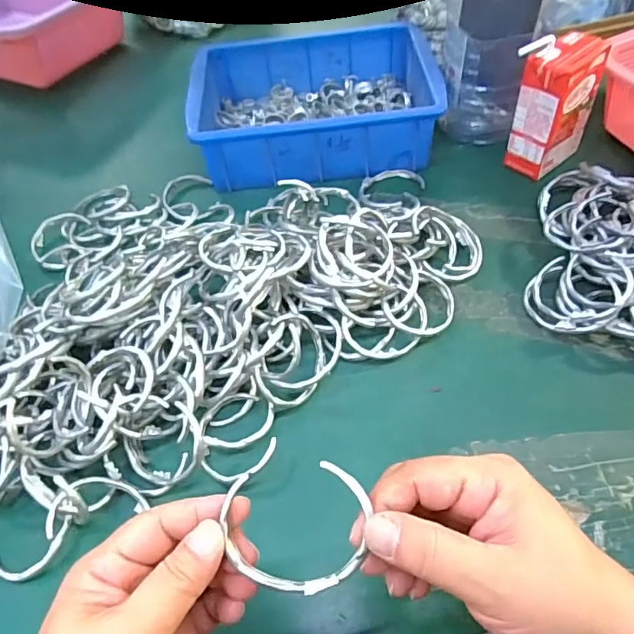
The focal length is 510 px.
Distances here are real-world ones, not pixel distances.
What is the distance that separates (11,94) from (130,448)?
22.15 inches

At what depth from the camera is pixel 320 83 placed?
23.55 inches

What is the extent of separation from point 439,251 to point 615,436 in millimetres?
196

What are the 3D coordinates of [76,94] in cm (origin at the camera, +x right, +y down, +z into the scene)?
(-31.2, -29.0, 66.9)

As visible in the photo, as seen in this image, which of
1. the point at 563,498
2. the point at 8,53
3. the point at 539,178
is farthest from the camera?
the point at 8,53

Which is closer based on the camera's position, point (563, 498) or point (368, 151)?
point (563, 498)

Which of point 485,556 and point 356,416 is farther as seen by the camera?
point 356,416

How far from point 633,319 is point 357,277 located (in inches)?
7.93

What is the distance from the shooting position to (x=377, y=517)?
21.3cm

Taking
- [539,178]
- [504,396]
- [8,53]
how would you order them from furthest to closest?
[8,53], [539,178], [504,396]

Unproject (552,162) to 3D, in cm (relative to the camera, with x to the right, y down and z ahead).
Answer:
(22.7, -14.9, 49.5)

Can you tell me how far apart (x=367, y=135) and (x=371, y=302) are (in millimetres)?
180

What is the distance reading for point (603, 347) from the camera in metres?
0.384

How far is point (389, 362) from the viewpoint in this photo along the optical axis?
38.6 cm

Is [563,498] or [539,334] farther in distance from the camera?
[539,334]

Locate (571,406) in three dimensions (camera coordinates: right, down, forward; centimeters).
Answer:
(17.9, 6.3, 36.0)

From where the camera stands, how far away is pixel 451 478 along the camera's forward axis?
0.219m

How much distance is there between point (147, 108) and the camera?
0.650 metres

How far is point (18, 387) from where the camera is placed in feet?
1.170

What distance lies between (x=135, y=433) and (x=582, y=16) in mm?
657

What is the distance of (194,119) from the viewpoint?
1.589ft

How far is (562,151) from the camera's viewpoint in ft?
1.623

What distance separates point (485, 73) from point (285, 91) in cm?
22.0
